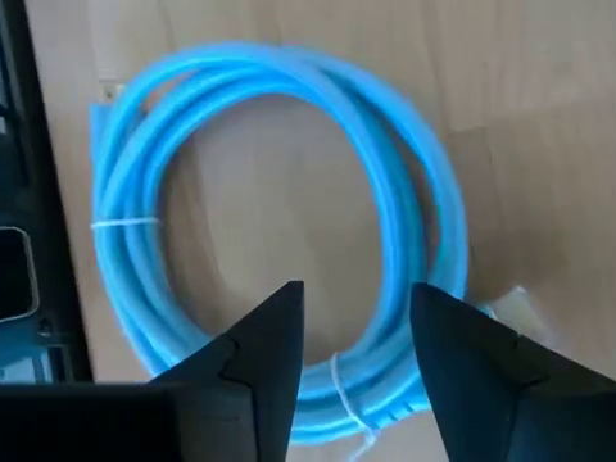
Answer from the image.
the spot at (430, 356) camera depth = 92 millimeters
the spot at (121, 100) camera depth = 151 millimeters
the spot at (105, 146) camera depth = 158 millimeters
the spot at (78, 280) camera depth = 207 millimeters
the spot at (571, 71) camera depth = 102 millimeters
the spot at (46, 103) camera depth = 208 millimeters
